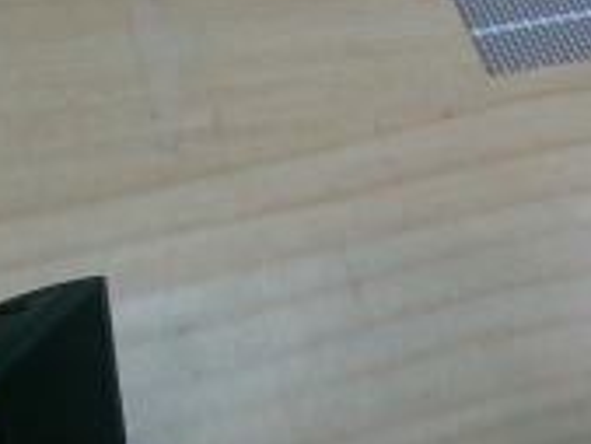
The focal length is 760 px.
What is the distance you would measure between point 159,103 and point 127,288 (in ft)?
0.138

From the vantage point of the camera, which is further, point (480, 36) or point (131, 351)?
point (480, 36)

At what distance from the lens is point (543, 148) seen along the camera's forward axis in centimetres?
14.9

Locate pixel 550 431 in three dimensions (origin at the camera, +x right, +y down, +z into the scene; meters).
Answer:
(0.042, 0.034, 0.118)

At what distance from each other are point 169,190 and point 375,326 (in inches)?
1.88

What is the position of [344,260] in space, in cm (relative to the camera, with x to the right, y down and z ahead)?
(0.9, 0.7, 13.8)

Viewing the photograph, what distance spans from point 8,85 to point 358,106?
0.070m

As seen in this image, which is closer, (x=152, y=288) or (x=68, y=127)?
(x=152, y=288)

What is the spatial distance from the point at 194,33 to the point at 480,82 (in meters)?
0.062

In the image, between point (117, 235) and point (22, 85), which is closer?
point (117, 235)

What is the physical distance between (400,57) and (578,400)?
82mm

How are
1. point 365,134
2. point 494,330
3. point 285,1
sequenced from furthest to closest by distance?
point 285,1 → point 365,134 → point 494,330

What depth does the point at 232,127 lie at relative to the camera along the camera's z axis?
157 mm

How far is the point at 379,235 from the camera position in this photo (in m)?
0.141

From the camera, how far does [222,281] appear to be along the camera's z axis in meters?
0.138

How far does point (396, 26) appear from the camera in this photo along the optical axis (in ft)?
0.555

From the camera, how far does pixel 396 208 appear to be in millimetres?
143

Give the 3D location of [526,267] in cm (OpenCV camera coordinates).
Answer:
(4.2, 0.8, 13.5)

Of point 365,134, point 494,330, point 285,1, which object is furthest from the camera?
point 285,1

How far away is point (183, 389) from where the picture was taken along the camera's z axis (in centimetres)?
12.7

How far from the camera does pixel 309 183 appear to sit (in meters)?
0.148

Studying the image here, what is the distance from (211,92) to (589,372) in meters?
0.093

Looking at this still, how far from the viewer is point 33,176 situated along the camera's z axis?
153mm
